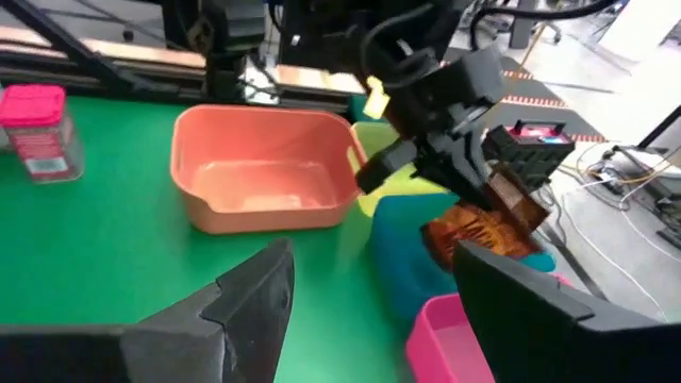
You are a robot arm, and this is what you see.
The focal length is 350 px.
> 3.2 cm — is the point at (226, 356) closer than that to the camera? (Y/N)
N
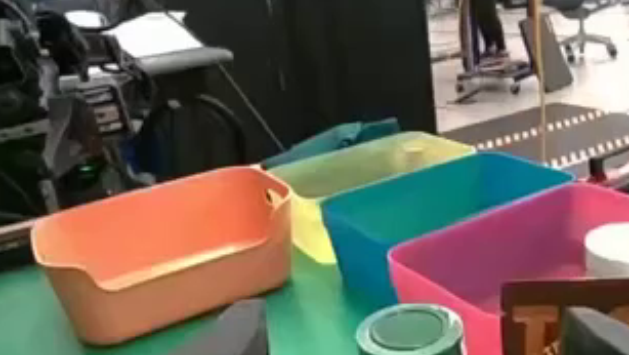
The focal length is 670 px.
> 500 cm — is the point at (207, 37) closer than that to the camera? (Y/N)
Y
